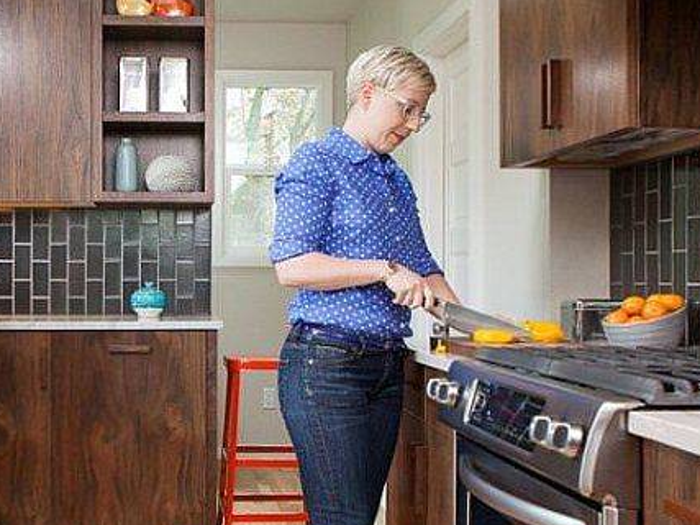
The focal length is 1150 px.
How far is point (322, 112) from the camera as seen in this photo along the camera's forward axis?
6548 mm

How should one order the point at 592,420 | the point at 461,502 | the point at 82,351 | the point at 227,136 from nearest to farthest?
the point at 592,420, the point at 461,502, the point at 82,351, the point at 227,136

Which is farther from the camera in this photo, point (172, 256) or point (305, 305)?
point (172, 256)

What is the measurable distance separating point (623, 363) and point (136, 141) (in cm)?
314

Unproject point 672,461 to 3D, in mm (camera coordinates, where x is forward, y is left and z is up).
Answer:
(1364, -359, -225)

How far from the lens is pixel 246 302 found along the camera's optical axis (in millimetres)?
6400

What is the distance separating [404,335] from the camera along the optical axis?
92.0 inches

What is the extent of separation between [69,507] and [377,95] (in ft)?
7.44

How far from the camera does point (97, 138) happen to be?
4.32 m

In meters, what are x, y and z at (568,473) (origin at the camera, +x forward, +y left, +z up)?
(1.53, -0.28, -0.27)

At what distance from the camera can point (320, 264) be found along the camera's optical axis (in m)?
2.23

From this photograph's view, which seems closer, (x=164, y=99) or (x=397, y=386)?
(x=397, y=386)

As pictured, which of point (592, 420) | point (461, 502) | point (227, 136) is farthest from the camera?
point (227, 136)

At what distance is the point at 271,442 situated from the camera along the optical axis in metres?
6.48

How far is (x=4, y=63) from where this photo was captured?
4.26m

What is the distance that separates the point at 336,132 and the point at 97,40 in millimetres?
2241

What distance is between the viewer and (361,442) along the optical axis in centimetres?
229

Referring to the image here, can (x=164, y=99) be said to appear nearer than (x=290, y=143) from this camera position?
Yes

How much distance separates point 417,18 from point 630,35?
2.54 metres

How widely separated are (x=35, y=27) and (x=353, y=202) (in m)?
2.45

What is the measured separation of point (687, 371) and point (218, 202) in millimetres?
4827

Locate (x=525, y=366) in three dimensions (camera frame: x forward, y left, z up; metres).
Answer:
(1.98, -0.29, -0.17)

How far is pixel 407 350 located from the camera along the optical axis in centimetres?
255
